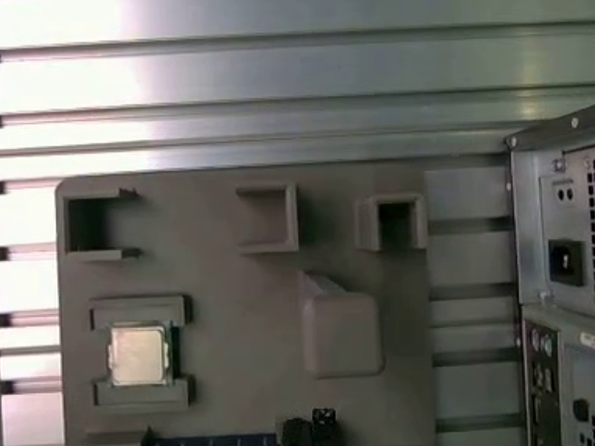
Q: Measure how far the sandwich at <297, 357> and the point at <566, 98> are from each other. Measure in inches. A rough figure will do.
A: I'd need a view that shows the sandwich, and this one doesn't.
